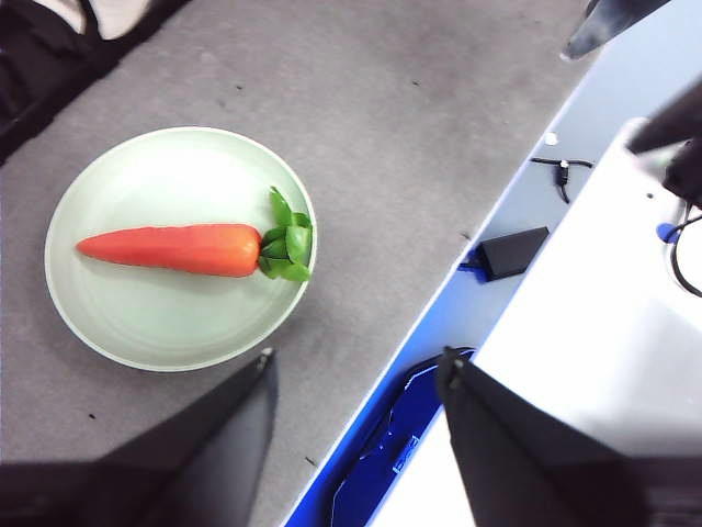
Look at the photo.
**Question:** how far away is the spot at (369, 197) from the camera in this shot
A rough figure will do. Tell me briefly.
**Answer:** It's roughly 44cm from the lens.

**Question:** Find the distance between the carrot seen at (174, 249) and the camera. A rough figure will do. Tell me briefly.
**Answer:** Maybe 37cm.

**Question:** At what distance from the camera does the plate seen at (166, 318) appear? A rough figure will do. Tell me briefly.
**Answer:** 38cm from the camera.

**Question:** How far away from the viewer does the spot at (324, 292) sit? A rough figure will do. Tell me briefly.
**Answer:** The depth is 40cm.

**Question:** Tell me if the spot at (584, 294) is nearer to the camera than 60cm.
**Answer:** yep

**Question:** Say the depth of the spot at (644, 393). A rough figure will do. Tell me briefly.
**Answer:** It's 39cm away.

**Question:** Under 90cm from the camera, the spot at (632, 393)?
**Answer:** yep

